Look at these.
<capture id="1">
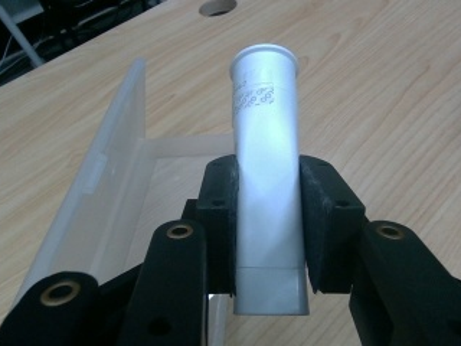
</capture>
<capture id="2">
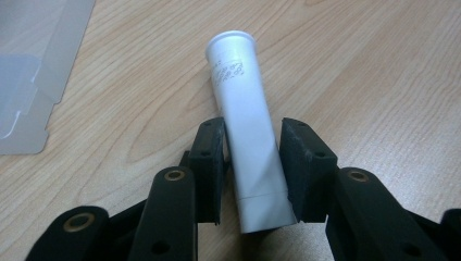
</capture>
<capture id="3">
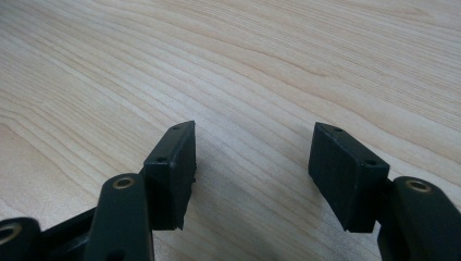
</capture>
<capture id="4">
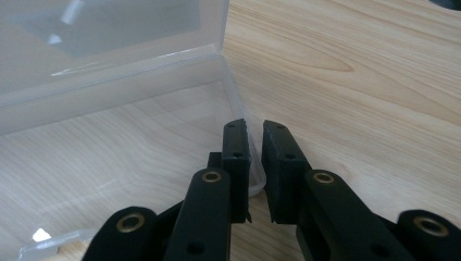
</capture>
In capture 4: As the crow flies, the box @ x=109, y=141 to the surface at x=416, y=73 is seven inches.
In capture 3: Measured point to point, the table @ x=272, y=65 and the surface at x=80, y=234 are five inches apart.
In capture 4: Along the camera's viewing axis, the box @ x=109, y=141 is five inches out.
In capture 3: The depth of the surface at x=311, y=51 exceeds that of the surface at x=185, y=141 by three inches.
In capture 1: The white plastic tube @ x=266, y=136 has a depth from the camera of four inches.
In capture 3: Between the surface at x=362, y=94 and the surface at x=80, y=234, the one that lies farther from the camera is the surface at x=362, y=94.
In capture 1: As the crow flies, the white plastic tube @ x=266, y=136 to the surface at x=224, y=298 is four inches.
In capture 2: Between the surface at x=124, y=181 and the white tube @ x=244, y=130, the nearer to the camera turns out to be the white tube @ x=244, y=130.
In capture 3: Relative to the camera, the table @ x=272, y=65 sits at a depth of six inches.
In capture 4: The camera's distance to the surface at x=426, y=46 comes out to six inches.
